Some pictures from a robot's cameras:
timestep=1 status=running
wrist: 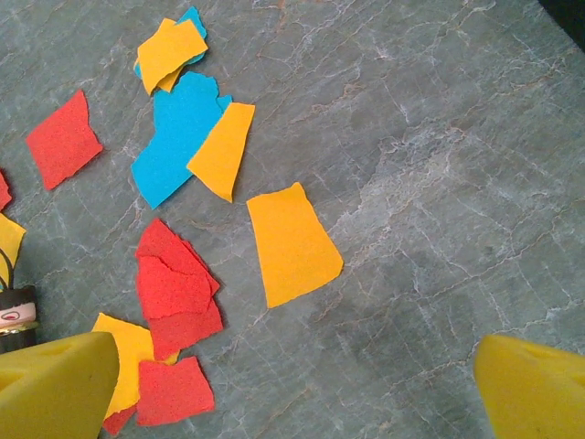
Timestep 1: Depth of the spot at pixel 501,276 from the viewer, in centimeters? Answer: 18 centimetres
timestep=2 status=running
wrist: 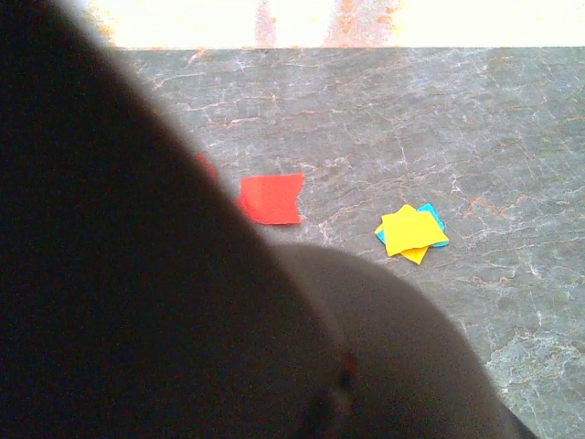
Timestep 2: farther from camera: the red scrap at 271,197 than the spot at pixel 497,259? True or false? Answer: true
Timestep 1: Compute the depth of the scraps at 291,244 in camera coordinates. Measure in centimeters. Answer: 22 centimetres
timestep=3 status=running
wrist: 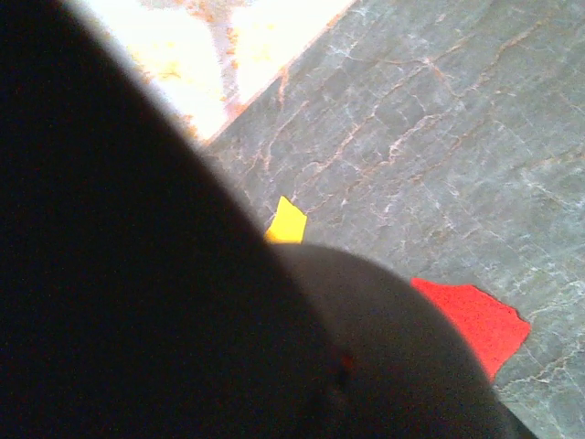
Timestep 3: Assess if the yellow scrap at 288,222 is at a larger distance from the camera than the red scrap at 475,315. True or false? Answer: true
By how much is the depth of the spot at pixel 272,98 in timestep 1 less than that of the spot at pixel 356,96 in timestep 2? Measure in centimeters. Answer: 21 centimetres
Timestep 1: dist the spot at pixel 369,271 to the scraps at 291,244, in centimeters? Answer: 5 centimetres
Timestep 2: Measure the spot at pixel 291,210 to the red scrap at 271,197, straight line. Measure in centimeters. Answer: 3 centimetres
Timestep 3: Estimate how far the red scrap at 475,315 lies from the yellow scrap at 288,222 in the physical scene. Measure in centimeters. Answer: 16 centimetres
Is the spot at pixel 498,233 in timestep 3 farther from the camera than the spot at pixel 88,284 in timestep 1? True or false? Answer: false
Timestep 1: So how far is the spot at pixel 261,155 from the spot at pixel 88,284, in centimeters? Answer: 16 centimetres
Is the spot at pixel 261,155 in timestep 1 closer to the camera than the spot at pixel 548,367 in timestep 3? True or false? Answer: false
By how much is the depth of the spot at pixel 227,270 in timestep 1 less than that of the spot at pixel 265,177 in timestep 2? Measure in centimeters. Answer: 16 centimetres
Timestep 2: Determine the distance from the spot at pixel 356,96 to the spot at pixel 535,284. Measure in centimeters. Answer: 28 centimetres
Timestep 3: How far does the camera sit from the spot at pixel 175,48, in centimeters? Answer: 33 centimetres
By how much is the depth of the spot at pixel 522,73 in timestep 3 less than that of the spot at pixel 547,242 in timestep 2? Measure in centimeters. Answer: 13 centimetres
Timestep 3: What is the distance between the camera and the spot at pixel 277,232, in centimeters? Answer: 31 centimetres
